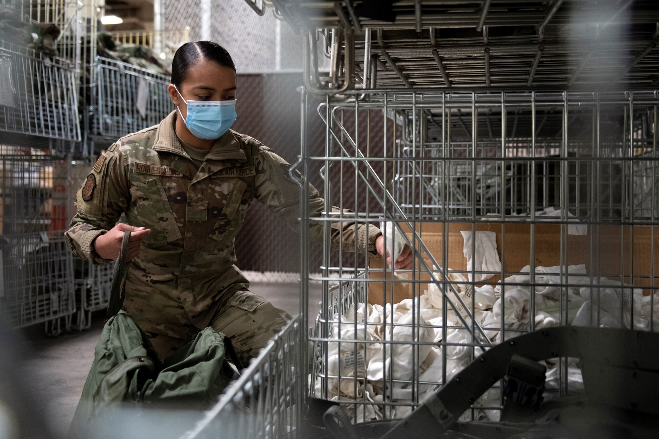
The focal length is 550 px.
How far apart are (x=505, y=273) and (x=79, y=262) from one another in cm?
320

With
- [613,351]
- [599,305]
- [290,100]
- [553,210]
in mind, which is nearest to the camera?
[613,351]

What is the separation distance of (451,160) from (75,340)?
315 cm

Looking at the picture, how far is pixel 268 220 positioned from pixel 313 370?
14.2ft

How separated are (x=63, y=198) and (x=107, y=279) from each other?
2.26 feet

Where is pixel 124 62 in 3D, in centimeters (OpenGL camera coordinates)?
(-152, 116, -404)

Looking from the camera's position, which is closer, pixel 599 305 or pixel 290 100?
pixel 599 305

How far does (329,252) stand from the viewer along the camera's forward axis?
1342 mm

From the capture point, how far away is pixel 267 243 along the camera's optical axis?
224 inches

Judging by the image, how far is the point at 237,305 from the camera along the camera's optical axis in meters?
1.82

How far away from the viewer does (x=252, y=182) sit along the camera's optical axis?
201 cm

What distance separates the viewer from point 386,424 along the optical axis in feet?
3.99

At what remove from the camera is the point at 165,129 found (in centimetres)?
194

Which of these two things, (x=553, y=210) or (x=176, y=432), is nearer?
(x=176, y=432)

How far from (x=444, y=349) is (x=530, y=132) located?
2824 mm

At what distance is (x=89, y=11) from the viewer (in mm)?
3891

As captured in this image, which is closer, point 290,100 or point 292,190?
point 292,190

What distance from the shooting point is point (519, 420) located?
1.07m

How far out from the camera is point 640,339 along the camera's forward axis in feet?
3.38

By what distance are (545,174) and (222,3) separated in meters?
4.78

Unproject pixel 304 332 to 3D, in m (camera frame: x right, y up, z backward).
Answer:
(-0.06, -0.27, -1.30)

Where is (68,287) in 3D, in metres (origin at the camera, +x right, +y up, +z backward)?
(-1.70, -0.44, -3.55)

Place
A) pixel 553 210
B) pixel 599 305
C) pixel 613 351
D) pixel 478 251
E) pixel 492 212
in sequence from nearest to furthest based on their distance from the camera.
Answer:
pixel 613 351 → pixel 599 305 → pixel 478 251 → pixel 553 210 → pixel 492 212
